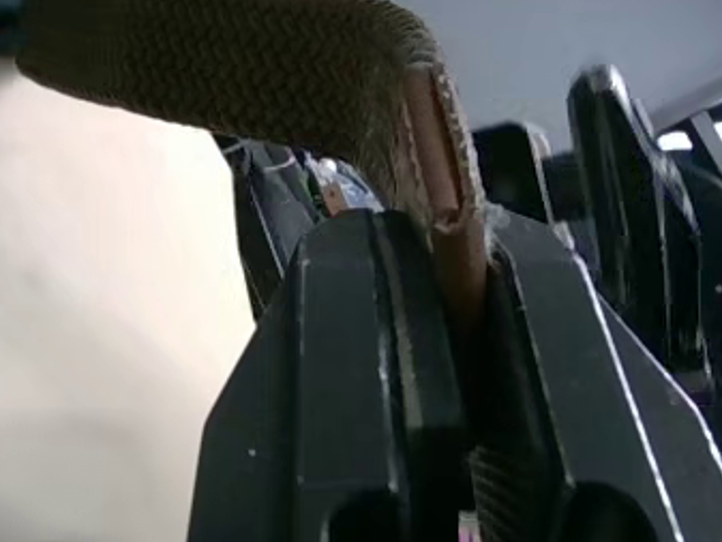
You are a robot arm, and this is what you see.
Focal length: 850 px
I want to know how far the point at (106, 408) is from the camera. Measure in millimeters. 246
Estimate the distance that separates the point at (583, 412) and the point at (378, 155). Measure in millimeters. 39
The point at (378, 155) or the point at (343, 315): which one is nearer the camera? point at (343, 315)
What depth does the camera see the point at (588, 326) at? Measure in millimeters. 68
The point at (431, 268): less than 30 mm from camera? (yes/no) no
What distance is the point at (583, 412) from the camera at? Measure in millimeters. 62
